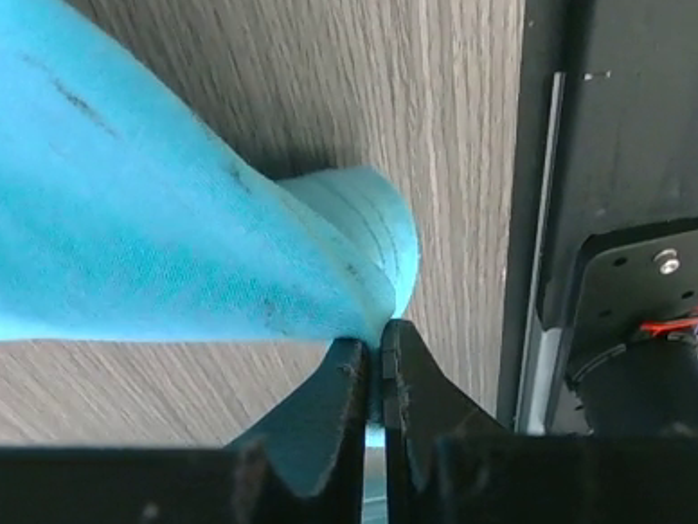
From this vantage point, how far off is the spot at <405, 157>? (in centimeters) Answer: 23.2 centimeters
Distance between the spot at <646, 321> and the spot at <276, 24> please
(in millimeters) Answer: 241 millimeters
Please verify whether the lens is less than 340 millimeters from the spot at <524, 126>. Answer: Yes
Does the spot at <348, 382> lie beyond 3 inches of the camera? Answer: Yes
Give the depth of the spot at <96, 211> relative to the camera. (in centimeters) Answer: 15.7 centimeters
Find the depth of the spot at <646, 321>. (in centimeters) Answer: 33.7 centimeters
